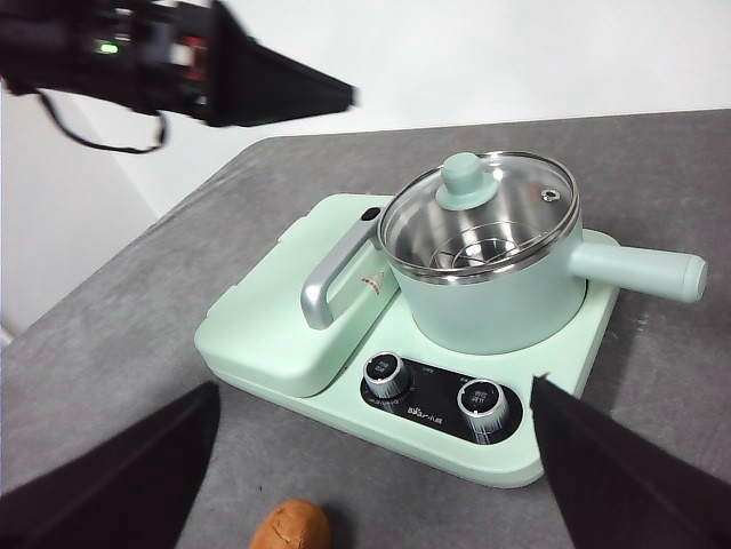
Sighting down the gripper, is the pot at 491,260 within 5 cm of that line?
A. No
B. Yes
A
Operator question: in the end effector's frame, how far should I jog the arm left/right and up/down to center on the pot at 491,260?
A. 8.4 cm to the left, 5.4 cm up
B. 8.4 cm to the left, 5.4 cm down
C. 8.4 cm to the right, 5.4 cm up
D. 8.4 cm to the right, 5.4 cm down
D
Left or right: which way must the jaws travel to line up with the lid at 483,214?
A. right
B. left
A
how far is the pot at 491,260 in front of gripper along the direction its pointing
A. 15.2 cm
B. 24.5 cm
B
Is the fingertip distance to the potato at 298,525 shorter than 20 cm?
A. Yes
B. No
B
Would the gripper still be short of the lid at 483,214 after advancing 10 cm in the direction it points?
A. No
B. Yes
B
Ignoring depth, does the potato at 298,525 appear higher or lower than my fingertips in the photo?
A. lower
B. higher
A
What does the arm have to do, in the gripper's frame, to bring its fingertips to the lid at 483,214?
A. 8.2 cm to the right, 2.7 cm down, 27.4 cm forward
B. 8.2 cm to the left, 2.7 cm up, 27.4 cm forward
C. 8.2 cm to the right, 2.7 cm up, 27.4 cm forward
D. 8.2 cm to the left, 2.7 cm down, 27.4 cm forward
A
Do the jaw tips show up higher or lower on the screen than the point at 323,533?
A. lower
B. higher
B
